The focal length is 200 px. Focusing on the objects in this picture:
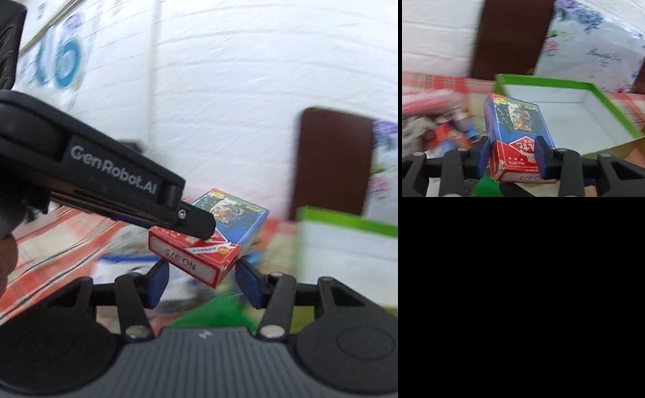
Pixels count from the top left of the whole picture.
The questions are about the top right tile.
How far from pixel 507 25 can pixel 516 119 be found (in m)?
0.336

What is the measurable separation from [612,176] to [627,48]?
0.665 metres

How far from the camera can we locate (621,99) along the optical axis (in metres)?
0.665

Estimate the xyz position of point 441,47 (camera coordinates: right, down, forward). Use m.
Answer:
(-0.188, -0.117, 0.431)

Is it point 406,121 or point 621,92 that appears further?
point 621,92

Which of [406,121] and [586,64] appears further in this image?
[586,64]

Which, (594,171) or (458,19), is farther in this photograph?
(458,19)

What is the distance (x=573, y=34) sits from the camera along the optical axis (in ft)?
1.672

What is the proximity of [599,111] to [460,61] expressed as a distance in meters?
0.371

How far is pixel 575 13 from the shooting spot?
47.6cm

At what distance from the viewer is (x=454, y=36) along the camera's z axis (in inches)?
16.87

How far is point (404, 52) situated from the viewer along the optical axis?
0.399 m

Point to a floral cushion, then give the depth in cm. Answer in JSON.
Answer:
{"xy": [592, 50], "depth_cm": 56.7}

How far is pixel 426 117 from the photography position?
0.271 metres

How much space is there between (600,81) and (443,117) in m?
0.541

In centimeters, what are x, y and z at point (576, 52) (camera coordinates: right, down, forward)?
(15.0, -12.9, 54.9)

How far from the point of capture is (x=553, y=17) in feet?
1.516

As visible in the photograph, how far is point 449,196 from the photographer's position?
6.1 cm
